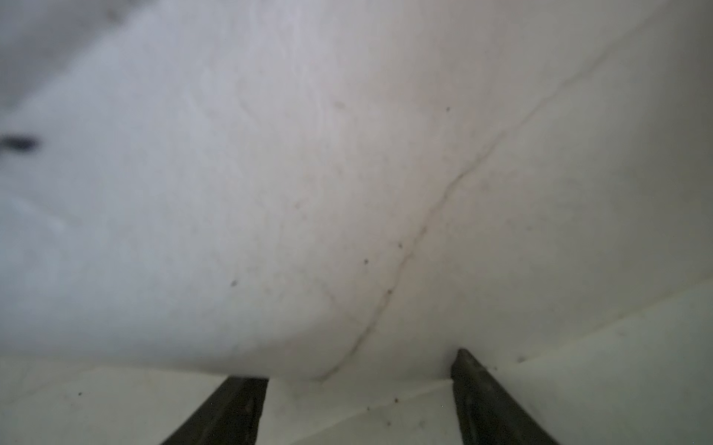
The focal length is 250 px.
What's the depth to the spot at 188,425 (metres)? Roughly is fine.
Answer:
0.07 metres
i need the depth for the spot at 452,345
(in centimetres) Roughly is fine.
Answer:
11 centimetres
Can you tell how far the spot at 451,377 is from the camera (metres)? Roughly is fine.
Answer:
0.11 metres
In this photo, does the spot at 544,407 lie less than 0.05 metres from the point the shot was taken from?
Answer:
No
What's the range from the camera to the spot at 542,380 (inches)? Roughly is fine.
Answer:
4 inches
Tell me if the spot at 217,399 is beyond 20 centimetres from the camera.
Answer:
No
